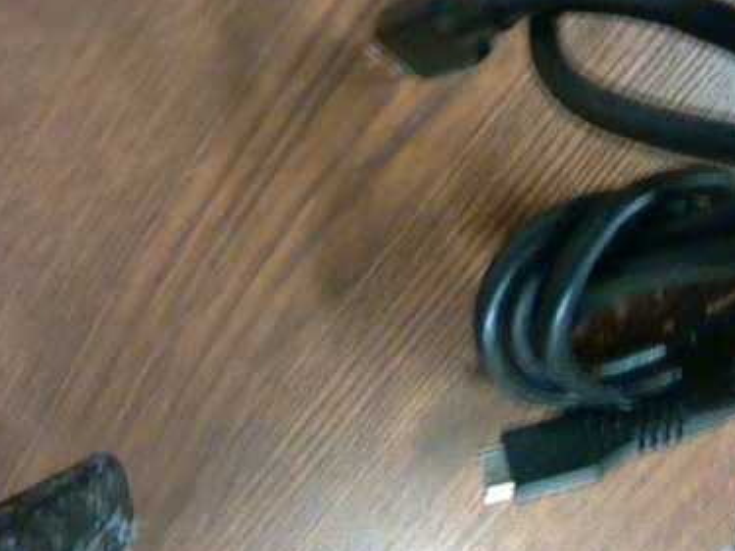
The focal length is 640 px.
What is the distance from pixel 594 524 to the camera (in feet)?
0.52

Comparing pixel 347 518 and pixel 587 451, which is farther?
pixel 347 518

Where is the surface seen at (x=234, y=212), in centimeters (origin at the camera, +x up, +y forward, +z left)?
(1.4, 14.8, 2.9)

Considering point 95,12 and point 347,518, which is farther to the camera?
point 347,518

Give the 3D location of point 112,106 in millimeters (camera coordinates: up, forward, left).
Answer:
(37, 145, 55)

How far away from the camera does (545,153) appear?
5.46 inches

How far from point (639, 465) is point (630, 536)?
21 mm

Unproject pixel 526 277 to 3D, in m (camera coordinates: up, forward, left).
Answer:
(0.000, 0.125, -0.032)

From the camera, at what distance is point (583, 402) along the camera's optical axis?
0.455ft

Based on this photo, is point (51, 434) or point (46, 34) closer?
point (46, 34)

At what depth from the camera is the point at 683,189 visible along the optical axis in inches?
4.65

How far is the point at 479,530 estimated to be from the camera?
6.39 inches

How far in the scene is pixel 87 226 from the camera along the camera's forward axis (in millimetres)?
152

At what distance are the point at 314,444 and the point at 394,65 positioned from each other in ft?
0.30

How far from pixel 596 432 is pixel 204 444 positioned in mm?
94

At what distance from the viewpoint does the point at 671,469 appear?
6.07 inches

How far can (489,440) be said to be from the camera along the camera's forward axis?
0.513 ft

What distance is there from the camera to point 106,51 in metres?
0.14

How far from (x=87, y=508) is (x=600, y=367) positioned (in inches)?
4.19

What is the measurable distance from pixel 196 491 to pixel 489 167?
0.11 m

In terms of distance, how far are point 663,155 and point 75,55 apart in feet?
0.43
